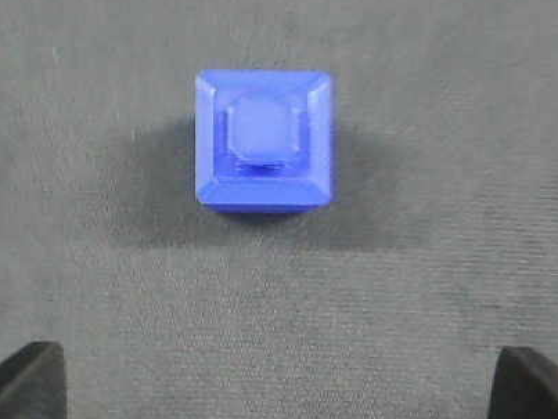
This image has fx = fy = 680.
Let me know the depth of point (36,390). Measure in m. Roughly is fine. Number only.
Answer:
0.11
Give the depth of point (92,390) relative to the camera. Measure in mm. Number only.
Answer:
297
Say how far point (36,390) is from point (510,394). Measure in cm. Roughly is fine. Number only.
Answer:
8
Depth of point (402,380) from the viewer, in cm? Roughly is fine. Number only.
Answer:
30
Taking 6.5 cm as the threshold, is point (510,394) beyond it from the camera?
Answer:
yes
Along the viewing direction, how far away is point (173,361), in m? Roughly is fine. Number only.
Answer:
0.30
